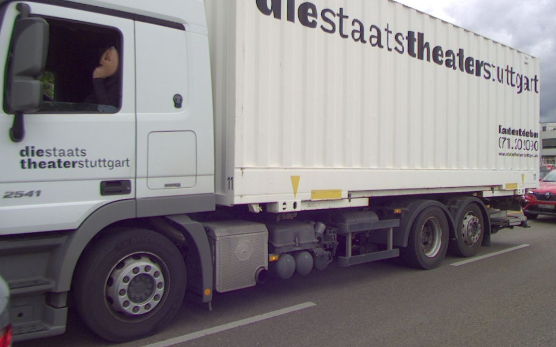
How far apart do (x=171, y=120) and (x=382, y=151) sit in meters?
2.96

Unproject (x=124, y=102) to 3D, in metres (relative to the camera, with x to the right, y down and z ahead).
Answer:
(-1.30, -0.58, 3.77)

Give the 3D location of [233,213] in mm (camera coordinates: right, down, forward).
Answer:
(-536, 461, 5394)

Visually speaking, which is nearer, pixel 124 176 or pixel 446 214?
pixel 124 176

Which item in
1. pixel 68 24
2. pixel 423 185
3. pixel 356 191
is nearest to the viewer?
pixel 68 24

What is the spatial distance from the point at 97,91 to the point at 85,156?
23.3 inches

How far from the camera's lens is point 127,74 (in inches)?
149

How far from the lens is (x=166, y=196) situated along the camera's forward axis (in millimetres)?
3986

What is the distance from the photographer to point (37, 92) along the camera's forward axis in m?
3.06

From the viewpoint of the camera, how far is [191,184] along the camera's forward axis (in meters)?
4.17

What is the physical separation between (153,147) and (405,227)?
12.7ft

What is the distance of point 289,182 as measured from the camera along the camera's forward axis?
4.87m

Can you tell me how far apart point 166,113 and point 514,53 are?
7055 mm

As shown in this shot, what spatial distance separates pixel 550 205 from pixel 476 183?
631 cm

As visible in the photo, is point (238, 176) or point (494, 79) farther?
point (494, 79)

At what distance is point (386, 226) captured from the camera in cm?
620

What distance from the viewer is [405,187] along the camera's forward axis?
20.6ft

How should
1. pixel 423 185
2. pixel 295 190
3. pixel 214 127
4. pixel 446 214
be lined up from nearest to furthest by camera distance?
pixel 214 127, pixel 295 190, pixel 423 185, pixel 446 214

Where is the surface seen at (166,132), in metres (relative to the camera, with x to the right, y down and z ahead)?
(-0.99, -0.35, 4.00)

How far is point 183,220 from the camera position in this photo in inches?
196

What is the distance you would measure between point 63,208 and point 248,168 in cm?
173

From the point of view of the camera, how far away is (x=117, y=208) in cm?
370

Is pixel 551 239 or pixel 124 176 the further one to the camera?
pixel 551 239
